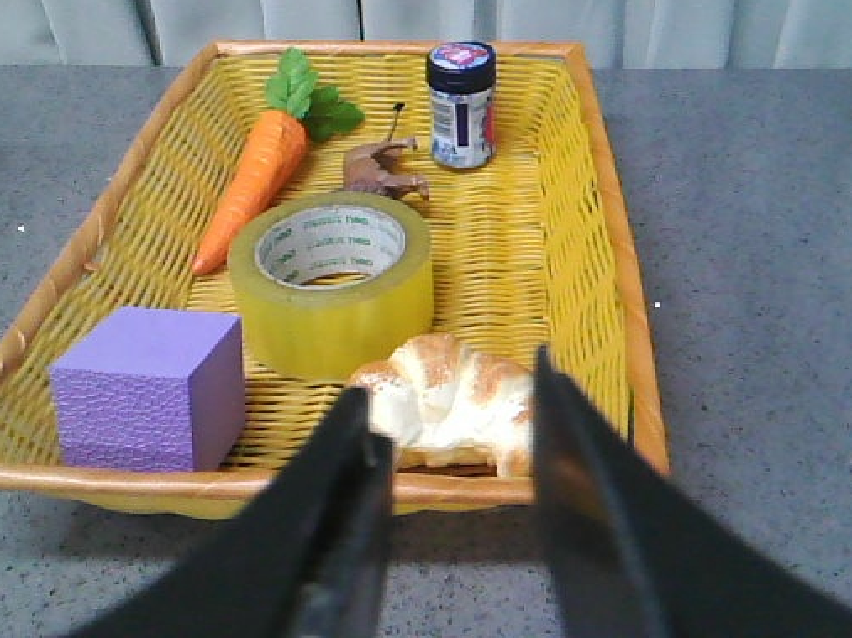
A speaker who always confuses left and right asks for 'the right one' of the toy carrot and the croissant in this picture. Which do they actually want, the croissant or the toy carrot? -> the toy carrot
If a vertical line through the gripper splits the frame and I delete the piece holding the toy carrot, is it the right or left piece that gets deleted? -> left
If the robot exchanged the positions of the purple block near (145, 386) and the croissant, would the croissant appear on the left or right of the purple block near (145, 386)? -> left
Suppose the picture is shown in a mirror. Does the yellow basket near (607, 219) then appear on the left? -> yes
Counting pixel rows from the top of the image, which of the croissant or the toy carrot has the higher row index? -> the croissant
